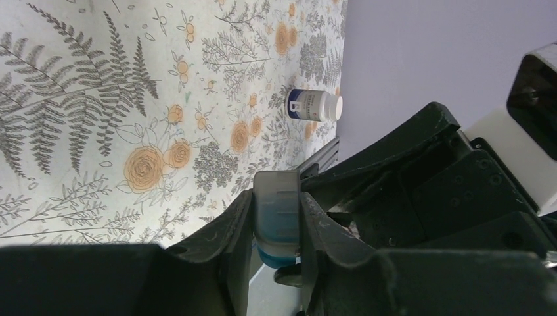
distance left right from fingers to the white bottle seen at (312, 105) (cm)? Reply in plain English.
About 5.4 centimetres to the right, I think.

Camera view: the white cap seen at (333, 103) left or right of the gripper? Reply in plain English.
The answer is right.

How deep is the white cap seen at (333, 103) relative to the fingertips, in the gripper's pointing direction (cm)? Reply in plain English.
Looks like 27.3 centimetres.

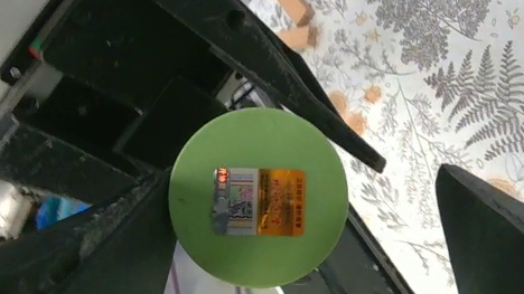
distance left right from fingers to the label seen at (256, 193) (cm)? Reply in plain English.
About 1.4 centimetres to the left, I think.

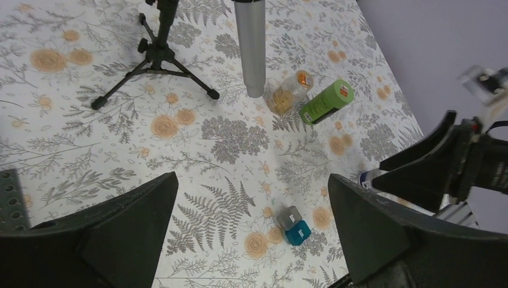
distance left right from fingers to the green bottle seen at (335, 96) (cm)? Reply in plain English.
About 14.9 centimetres to the right, I think.

